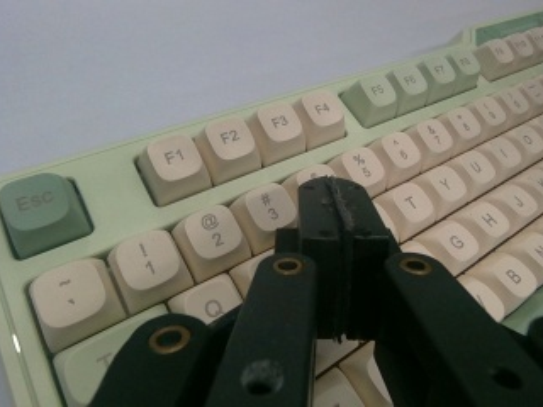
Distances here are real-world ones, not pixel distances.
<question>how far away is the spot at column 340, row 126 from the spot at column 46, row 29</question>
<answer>162 millimetres</answer>
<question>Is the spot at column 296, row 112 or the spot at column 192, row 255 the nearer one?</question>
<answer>The spot at column 192, row 255</answer>
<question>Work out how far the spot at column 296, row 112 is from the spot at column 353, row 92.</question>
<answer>29 millimetres</answer>
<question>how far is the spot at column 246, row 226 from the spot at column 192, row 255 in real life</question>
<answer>18 millimetres</answer>
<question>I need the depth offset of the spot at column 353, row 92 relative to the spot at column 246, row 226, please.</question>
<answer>37 millimetres</answer>
